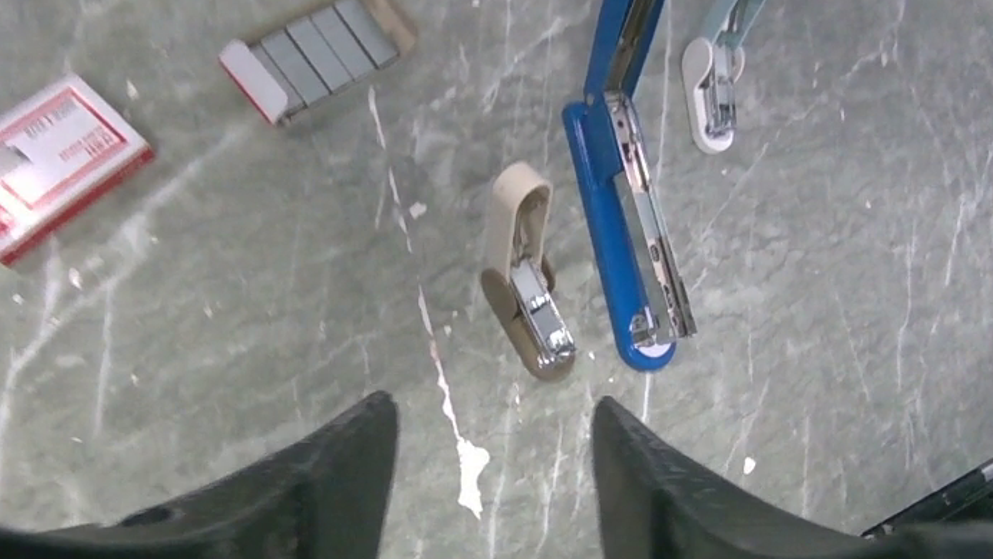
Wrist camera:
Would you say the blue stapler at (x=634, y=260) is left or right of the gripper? right
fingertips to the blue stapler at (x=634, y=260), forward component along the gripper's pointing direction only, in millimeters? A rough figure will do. 157
